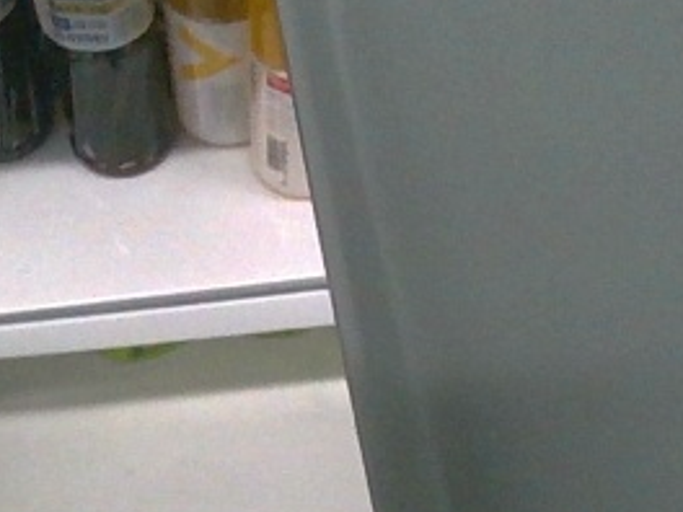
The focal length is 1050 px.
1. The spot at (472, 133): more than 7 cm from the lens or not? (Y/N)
Y
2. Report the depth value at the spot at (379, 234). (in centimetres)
13.0
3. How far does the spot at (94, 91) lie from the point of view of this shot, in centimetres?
61.5
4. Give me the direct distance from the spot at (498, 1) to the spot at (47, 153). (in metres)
0.568
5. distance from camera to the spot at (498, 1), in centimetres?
15.2
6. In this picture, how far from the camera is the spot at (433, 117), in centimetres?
14.1
